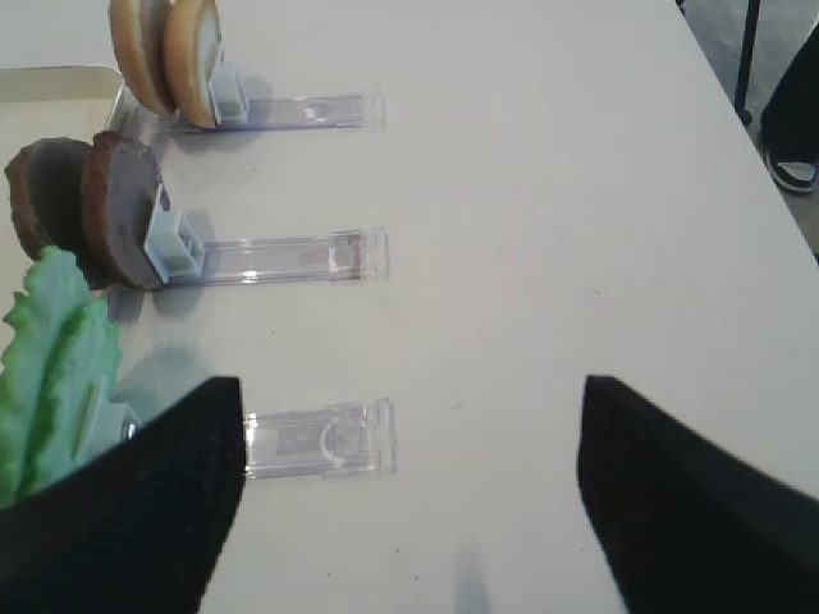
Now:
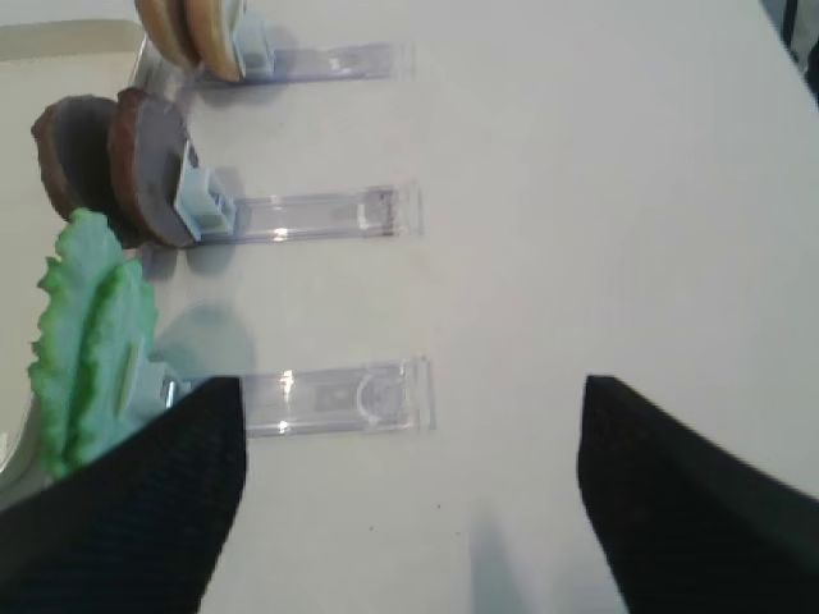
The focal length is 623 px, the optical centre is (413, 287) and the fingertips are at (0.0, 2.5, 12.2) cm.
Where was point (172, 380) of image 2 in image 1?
[132, 422]
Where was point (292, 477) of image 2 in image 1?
[251, 523]
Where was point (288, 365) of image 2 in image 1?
[251, 408]
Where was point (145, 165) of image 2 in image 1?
[116, 207]
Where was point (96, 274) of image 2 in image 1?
[62, 310]
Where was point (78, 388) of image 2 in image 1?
[37, 425]
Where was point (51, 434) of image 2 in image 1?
[7, 470]
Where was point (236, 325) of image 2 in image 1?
[199, 367]
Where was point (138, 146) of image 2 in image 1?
[111, 187]
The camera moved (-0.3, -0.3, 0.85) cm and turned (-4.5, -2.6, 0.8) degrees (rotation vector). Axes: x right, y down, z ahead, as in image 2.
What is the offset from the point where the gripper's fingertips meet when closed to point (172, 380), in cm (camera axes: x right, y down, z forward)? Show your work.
Same point in image 1: (132, 422)
Lens distortion: small
Without the rotation = (132, 422) rotated by (4.5, 2.6, -0.8) degrees = (170, 373)
Parallax in y = 373 - 380 = -7 px, too small to triangulate
Depth ~ 31.8 cm
Right of the camera = (x - centre x) * depth / focal length = (172 - 413) * 31.8 / 623 = -12.3 cm
Down from the camera = (y - centre y) * depth / focal length = (380 - 287) * 31.8 / 623 = 4.7 cm
From the fingertips = (right, down, depth) - fingertips = (-12.3, 4.7, 31.8) - (0.0, 2.5, 12.2) = (-12.3, 2.2, 19.6) cm
Would the fingertips close on that exact spot? no
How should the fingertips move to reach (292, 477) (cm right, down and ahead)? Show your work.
Same point in image 1: (251, 523)
Lens distortion: small
Without the rotation = (251, 523) rotated by (4.5, 2.6, -0.8) degrees = (287, 468)
Parallax in y = 468 - 477 = -9 px, too small to triangulate
Depth ~ 31.0 cm
Right of the camera = (x - centre x) * depth / focal length = (292 - 413) * 31.0 / 623 = -6.0 cm
Down from the camera = (y - centre y) * depth / focal length = (477 - 287) * 31.0 / 623 = 9.5 cm
From the fingertips = (right, down, depth) - fingertips = (-6.0, 9.5, 31.0) - (0.0, 2.5, 12.2) = (-6.0, 7.0, 18.8) cm
Would the fingertips close on that exact spot? no
